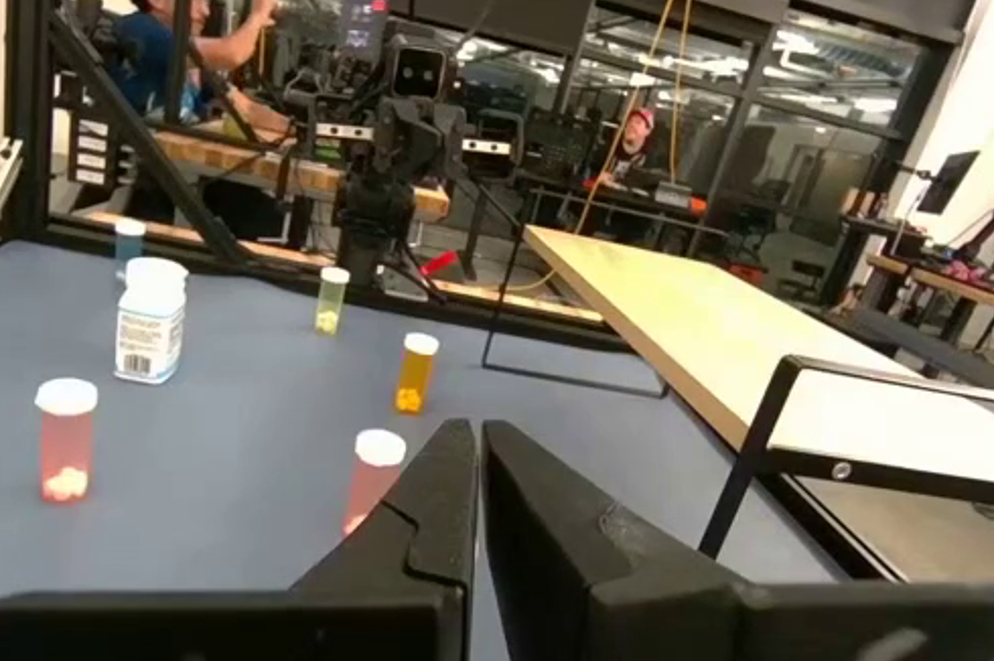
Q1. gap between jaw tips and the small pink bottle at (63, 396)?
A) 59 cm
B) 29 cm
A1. B

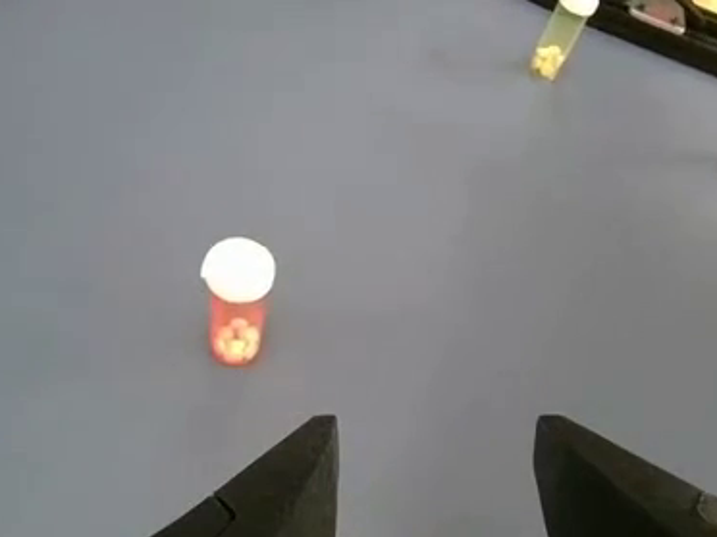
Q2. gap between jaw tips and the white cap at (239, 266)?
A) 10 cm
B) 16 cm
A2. B

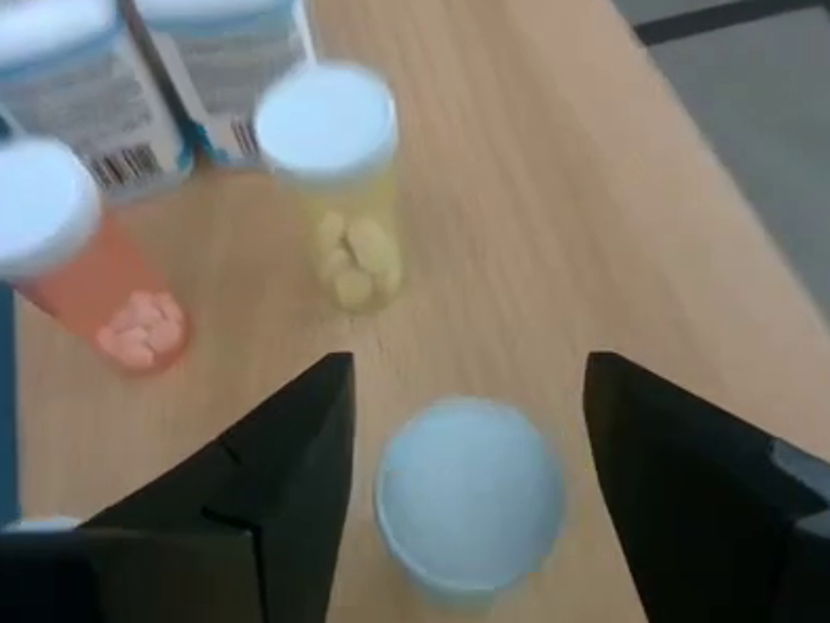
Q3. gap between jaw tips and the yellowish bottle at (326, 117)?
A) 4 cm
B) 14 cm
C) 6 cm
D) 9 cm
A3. C

